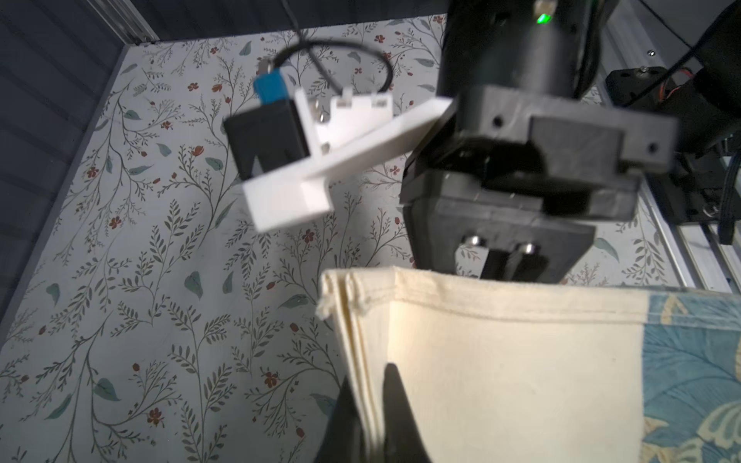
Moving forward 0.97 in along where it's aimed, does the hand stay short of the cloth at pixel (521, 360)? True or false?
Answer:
False
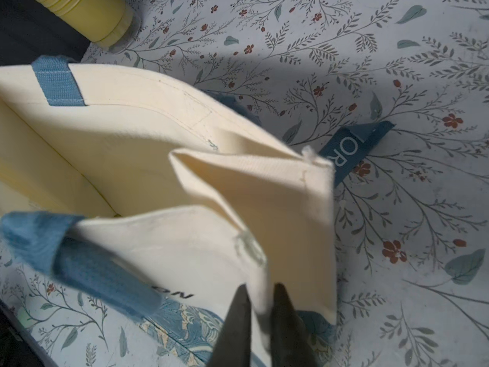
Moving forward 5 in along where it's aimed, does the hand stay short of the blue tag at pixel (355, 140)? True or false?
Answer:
True
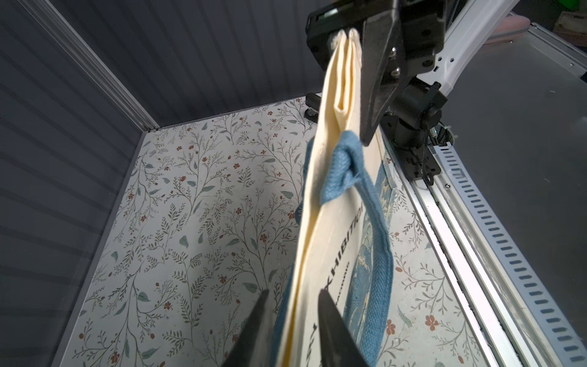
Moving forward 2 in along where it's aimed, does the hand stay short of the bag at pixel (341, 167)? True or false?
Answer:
False
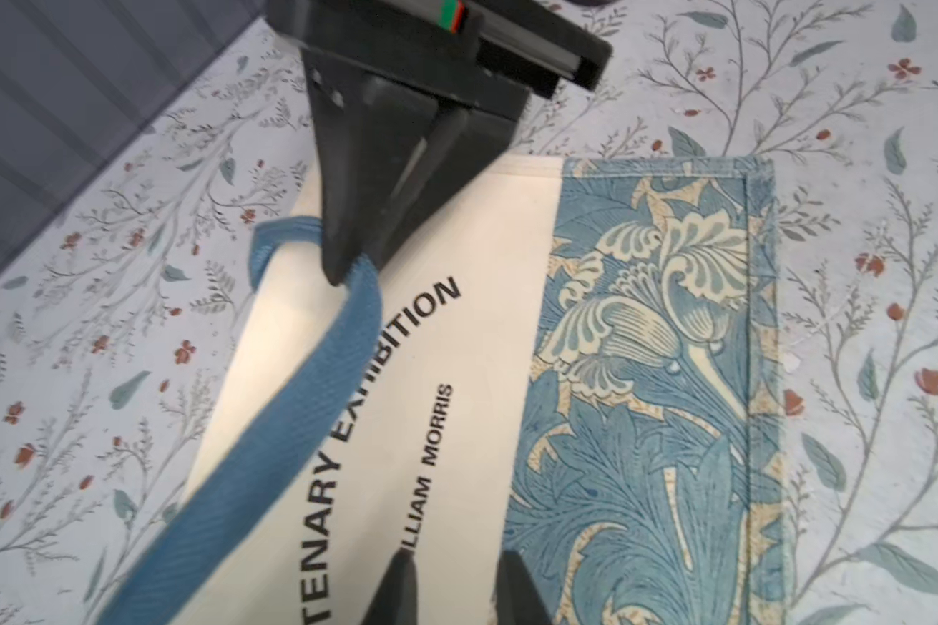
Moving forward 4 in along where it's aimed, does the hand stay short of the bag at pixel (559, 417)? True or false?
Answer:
True
